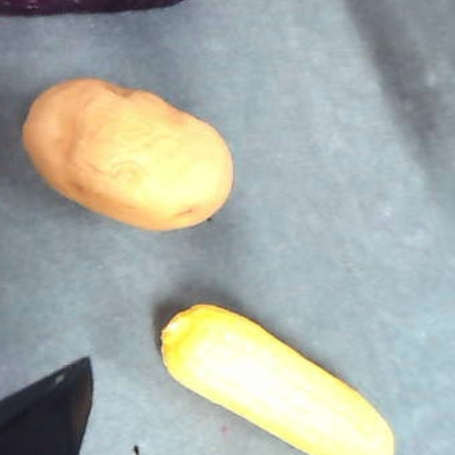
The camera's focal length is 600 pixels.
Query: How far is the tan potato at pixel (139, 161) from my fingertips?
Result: Approximately 16.1 centimeters
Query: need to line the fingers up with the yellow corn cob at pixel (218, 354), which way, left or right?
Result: Left
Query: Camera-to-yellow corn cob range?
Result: Approximately 27.4 centimeters
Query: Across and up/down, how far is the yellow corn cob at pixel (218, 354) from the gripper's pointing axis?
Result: 3.6 centimeters left, then 6.8 centimeters down
